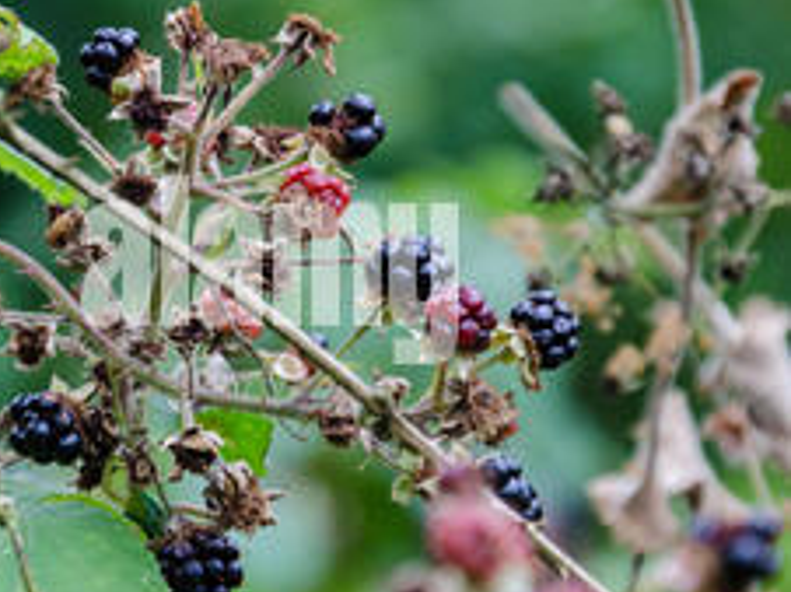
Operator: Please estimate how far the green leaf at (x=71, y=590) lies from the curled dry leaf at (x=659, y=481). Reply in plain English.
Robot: I'd say 13 centimeters.
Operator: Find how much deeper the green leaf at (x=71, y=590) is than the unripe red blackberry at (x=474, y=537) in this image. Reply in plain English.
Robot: Looks like 13 centimeters.
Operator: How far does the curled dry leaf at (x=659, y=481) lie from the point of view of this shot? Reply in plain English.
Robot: I'd estimate 48 centimeters.
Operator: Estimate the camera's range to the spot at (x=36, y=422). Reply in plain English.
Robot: Roughly 56 centimeters from the viewpoint.
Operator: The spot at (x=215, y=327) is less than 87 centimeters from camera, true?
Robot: yes
